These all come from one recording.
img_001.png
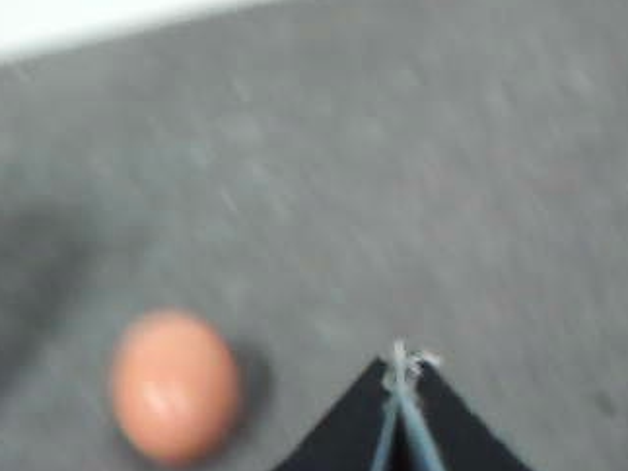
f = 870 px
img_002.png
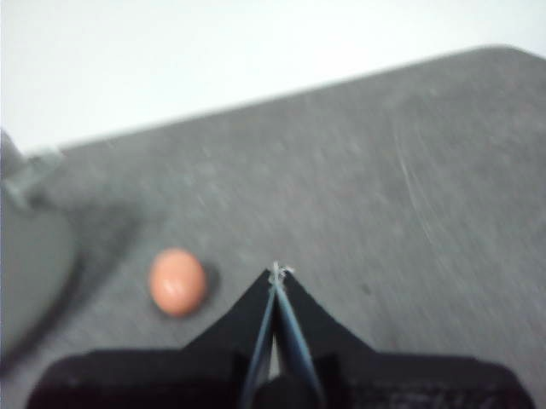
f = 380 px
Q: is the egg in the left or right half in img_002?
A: left
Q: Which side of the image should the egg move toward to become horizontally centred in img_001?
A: right
